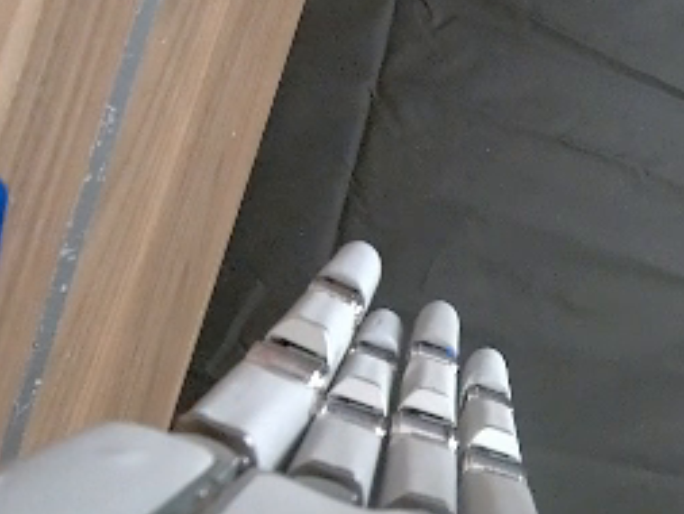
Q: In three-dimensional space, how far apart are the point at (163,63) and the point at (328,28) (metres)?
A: About 0.273 m apart.
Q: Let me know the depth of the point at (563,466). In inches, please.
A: The point at (563,466) sits about 22.8 in away.
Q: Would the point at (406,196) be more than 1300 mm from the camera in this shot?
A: nope
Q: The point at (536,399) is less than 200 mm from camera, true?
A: nope
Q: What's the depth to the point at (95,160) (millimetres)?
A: I'd say 343 mm.
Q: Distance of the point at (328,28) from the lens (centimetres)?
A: I'd say 62.4 cm.
